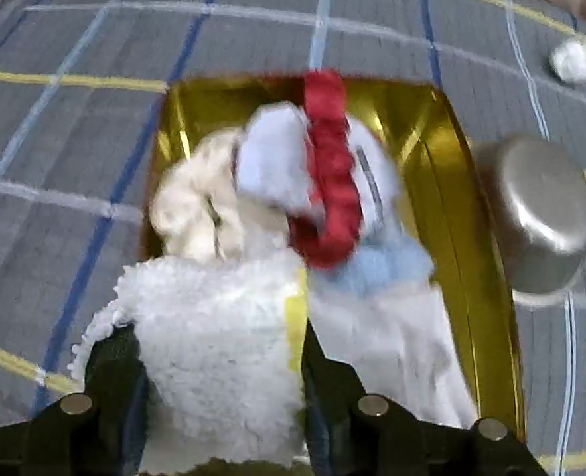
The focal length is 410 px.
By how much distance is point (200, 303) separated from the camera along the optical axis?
10.2 cm

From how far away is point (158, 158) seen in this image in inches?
7.79

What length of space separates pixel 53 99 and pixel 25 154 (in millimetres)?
55

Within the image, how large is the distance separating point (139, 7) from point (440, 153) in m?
0.297

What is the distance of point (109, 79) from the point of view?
279mm

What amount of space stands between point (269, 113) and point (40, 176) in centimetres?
16.8

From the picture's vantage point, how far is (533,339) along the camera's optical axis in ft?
0.722

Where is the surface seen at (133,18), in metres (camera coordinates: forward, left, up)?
(0.313, 0.140, 0.202)

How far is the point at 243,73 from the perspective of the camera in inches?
11.34

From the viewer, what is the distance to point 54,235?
0.219 metres

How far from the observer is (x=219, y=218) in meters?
0.193

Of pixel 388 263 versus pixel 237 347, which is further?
pixel 388 263

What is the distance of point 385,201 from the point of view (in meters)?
0.187

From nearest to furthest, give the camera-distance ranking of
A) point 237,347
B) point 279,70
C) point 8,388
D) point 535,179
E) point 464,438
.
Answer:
1. point 464,438
2. point 237,347
3. point 8,388
4. point 535,179
5. point 279,70

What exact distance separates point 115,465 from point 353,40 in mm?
337

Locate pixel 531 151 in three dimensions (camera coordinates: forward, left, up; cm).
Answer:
(23.0, -15.9, 5.3)

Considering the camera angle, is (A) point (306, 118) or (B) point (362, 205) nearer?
(B) point (362, 205)

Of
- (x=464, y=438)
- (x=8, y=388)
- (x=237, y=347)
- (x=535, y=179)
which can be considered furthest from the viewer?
(x=535, y=179)

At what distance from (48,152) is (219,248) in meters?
0.163

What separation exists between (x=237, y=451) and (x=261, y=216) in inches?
4.35

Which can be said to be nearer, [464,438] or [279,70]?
[464,438]

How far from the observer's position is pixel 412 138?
0.268m

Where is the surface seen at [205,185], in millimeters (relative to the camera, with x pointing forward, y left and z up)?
(196, 43, 26)
